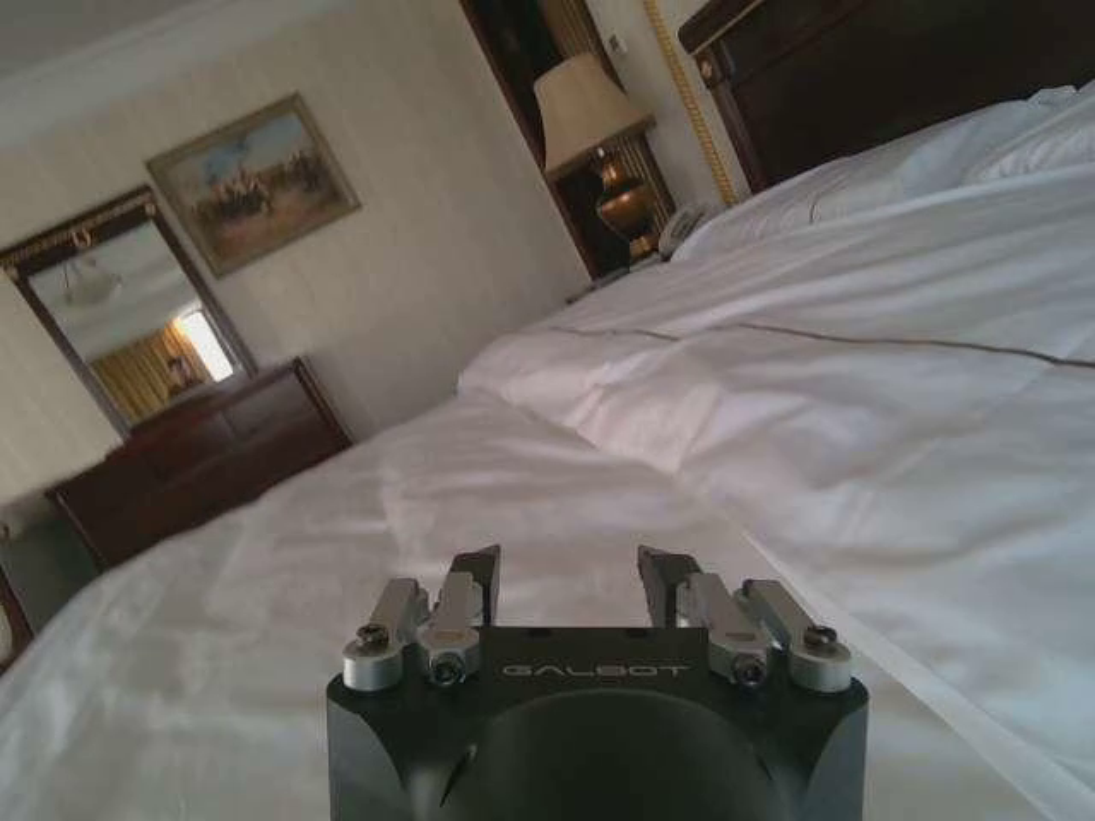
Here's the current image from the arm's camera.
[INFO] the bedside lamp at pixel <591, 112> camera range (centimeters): 228
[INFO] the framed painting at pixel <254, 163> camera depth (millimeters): 3287
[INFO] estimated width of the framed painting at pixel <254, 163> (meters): 0.80
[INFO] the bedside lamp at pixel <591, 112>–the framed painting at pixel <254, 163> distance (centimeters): 189
